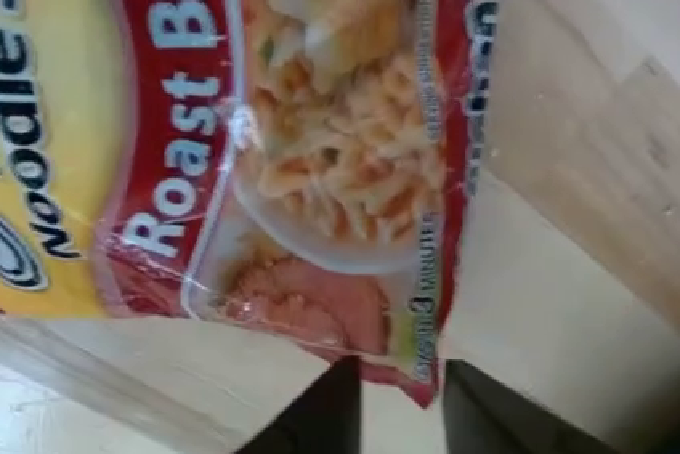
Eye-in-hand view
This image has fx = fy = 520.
For the packet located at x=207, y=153, give the up-or-down offset from the gripper's boresight in the wrist image. Measure in cm. Answer: Approximately 4.7 centimetres up.
Estimate the distance from the camera to the packet. Measure in cm. Answer: 8.6 centimetres from the camera.
Looking at the image, how far left or right of the fingertips is the packet (cm)? Answer: It's 3.5 centimetres left.
